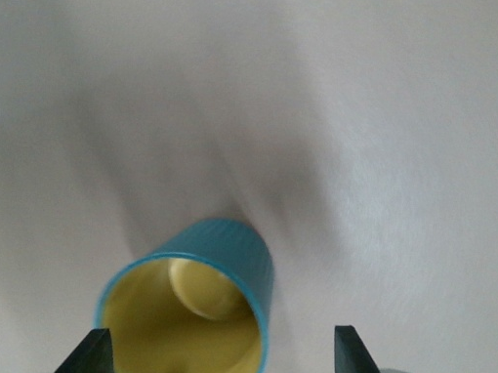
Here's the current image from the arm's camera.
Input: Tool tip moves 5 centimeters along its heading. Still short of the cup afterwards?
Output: yes
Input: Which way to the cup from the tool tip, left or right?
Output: left
